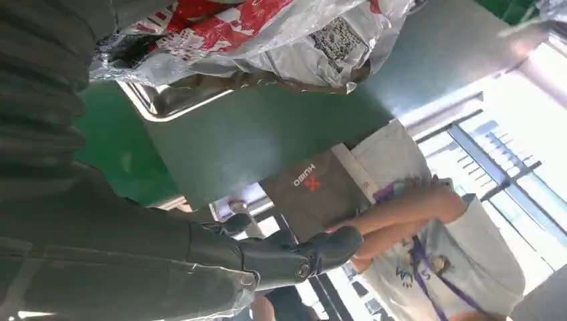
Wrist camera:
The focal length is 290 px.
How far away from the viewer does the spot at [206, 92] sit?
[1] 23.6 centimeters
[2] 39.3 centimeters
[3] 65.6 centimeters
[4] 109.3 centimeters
1
